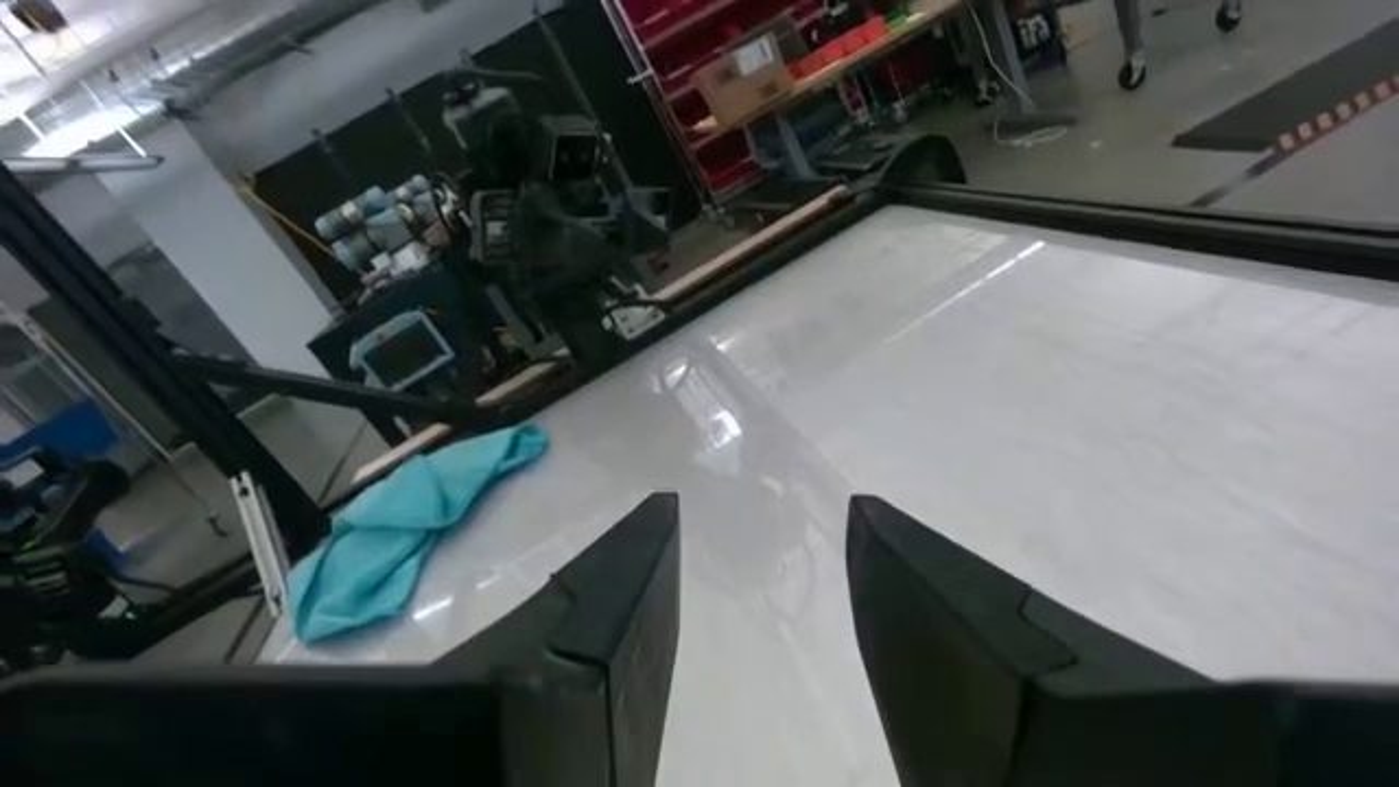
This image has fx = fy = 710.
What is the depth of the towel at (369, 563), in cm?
58.7
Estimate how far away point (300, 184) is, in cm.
335.6
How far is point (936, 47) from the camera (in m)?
3.897
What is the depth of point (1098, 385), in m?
0.380
